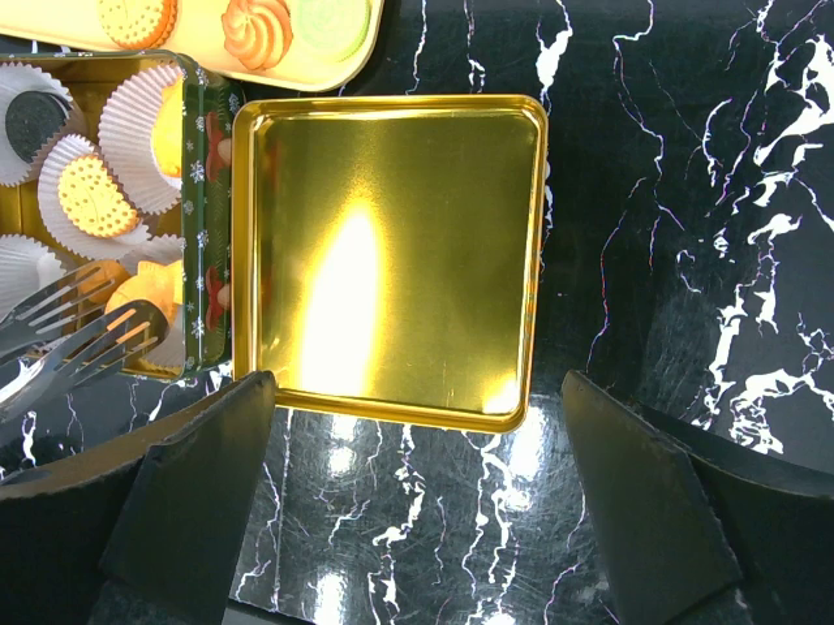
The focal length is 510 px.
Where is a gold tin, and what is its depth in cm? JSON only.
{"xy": [386, 214], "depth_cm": 28.6}
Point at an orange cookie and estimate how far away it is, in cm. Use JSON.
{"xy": [91, 198], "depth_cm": 30.5}
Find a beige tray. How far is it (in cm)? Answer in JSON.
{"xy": [68, 22], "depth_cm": 31.4}
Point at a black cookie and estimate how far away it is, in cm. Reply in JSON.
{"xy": [35, 116], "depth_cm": 31.0}
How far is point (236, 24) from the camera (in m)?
0.276
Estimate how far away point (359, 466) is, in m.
0.313
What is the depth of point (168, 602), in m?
0.087
